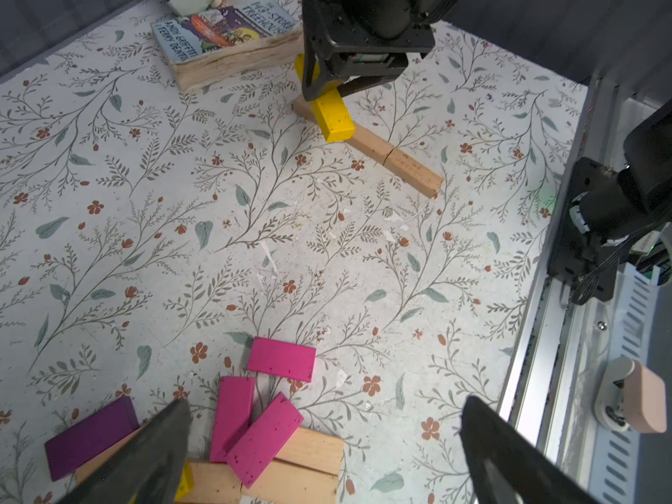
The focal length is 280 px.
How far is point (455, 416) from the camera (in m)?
0.267
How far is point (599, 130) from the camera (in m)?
0.440
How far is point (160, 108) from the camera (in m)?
0.381
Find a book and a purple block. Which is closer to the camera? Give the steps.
Book: pixel (226, 44), depth ≈ 39.9 cm
Purple block: pixel (91, 437), depth ≈ 22.6 cm
Compare the depths: 22.6 < 39.9
Answer: purple block
